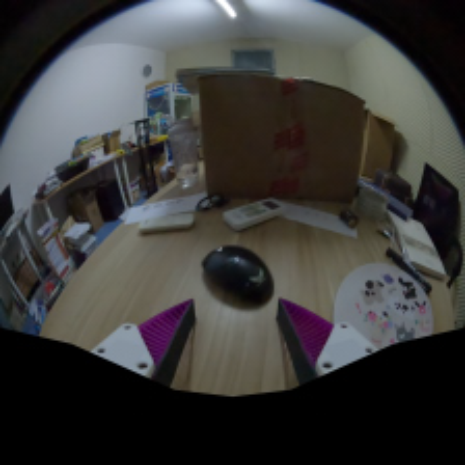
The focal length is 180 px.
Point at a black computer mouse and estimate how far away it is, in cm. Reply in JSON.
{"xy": [237, 272], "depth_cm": 21.5}
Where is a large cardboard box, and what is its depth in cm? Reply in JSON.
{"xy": [281, 135], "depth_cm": 35.6}
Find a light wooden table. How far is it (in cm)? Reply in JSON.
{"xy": [125, 281], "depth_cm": 23.6}
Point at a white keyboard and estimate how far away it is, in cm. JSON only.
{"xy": [167, 223], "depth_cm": 34.9}
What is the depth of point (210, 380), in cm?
12.9
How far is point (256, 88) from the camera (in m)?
0.294
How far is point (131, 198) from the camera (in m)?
2.183
